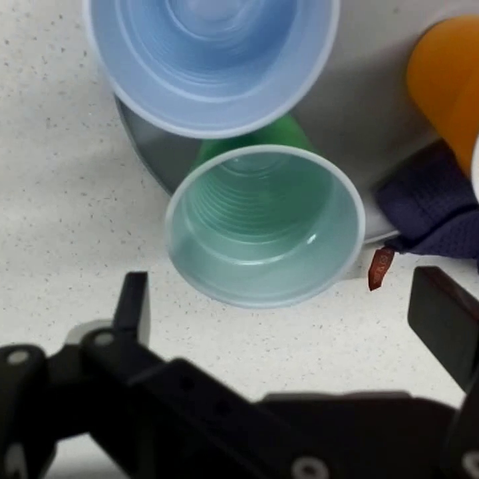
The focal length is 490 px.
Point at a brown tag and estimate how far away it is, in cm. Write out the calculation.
Position in the image: (380, 268)
Edge pixels: (371, 290), (387, 246)
Size in the image = sqrt((387 - 371)^2 + (290 - 246)^2) = 47 px
Real size: about 3.6 cm
Depth = focal length * real size / size in the image = 490 * 3.6 / 47 = 37.5 cm
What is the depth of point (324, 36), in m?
0.177
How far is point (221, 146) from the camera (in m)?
0.218
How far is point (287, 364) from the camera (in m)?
0.449
